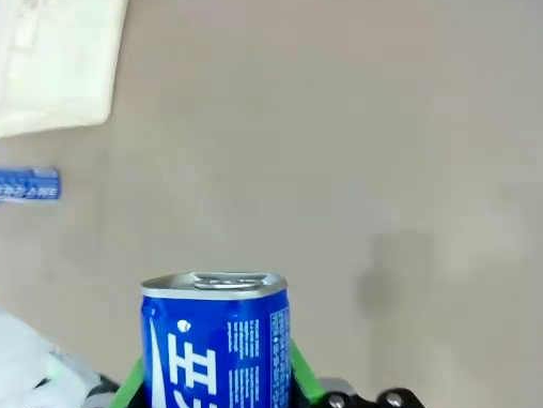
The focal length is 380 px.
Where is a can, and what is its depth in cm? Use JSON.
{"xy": [215, 329], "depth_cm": 9.9}
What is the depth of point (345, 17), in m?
0.305
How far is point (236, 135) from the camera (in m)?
0.374
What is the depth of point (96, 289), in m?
0.504
